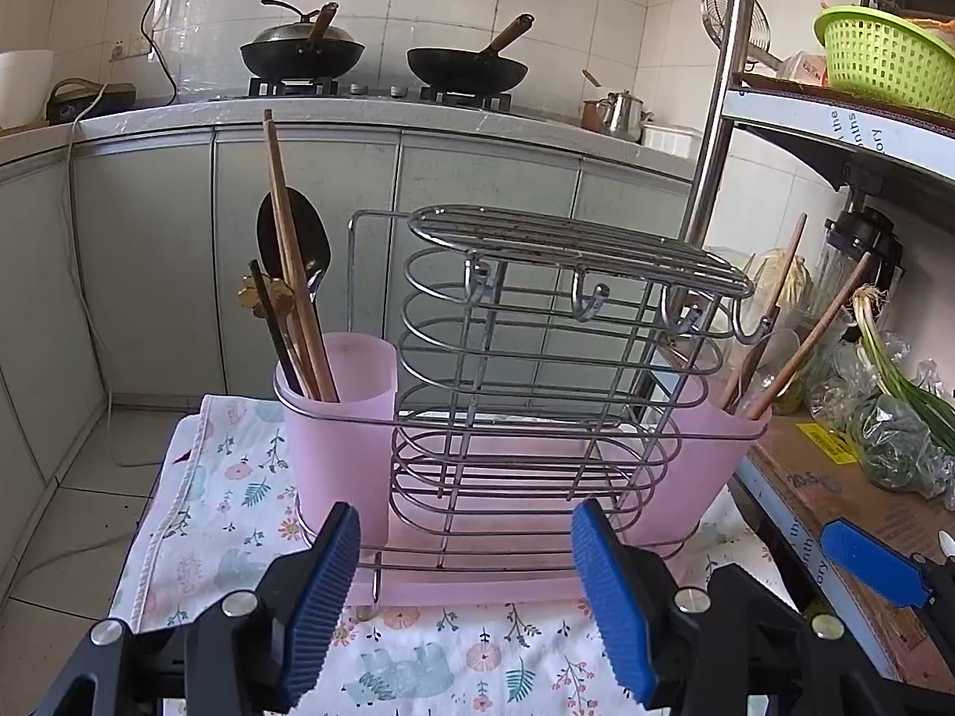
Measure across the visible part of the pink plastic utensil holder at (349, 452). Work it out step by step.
Real size: about 5.3 cm
Opposite edges: (286, 439), (391, 445)
Apparent size = sqrt((391 - 286)^2 + (445 - 439)^2) = 105 px
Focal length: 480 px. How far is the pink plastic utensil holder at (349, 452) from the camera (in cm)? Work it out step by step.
Depth = focal length * real size / apparent size = 480 * 5.3 / 105 = 24.2 cm
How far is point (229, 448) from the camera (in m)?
0.370
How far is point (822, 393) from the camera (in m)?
0.510
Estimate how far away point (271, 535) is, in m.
0.318
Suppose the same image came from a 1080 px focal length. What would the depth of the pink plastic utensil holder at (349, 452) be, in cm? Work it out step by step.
Depth = focal length * real size / apparent size = 1080 * 5.3 / 105 = 54.5 cm
